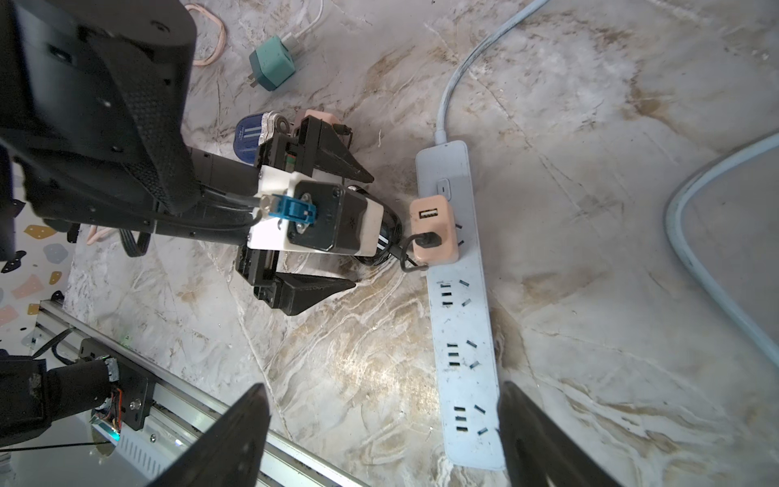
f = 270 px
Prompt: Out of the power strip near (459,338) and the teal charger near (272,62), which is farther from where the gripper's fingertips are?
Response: teal charger

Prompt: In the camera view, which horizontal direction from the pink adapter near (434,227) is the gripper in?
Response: left

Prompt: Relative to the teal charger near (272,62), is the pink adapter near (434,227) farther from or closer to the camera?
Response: closer

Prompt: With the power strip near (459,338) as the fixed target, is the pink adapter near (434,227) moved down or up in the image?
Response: down

